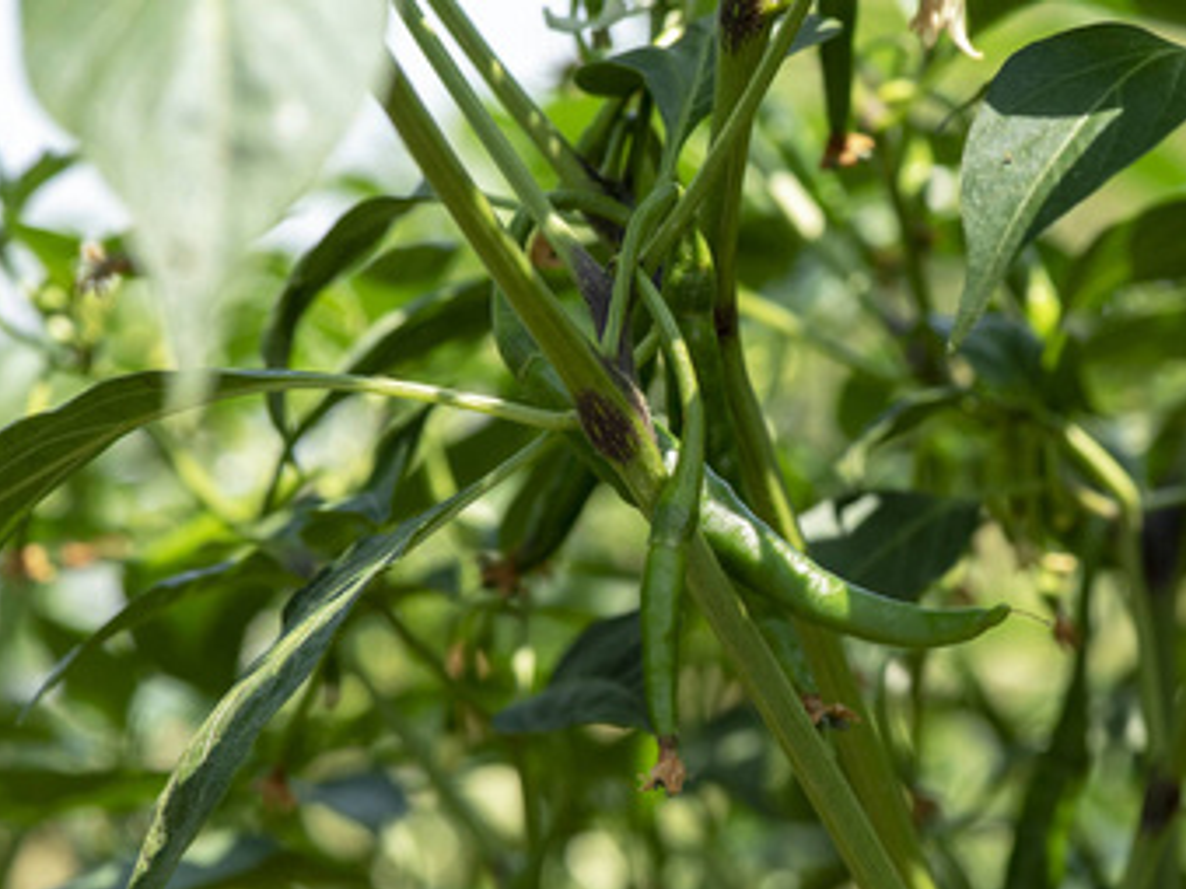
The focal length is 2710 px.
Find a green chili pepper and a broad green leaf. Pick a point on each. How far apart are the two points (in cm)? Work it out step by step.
Green chili pepper: pixel (669, 551), depth ≈ 50.1 cm
Broad green leaf: pixel (267, 701), depth ≈ 52.4 cm
Gap across the image ≈ 8.4 cm
Depth gap = 52.4 - 50.1 = 2.3 cm
Distance = √(gap across the image² + depth gap²) = √(8.4² + 2.3²) = 8.7 cm
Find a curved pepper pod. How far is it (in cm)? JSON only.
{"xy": [823, 586], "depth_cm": 52.3}
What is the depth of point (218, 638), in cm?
83.3
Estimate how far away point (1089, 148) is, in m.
0.518
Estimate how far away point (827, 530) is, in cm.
72.5
